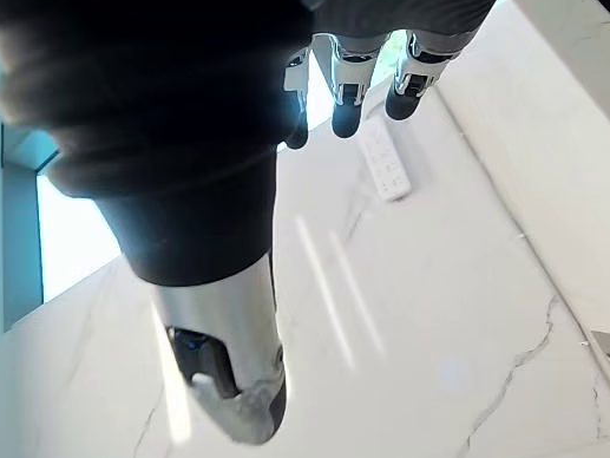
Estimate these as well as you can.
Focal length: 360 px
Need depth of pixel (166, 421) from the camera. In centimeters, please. about 91.2cm
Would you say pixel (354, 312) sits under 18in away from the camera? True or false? false
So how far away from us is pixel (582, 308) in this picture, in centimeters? about 55.0cm
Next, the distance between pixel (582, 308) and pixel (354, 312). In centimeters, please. about 40.4cm
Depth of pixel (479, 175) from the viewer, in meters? about 0.769m
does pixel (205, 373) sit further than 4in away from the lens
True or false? false
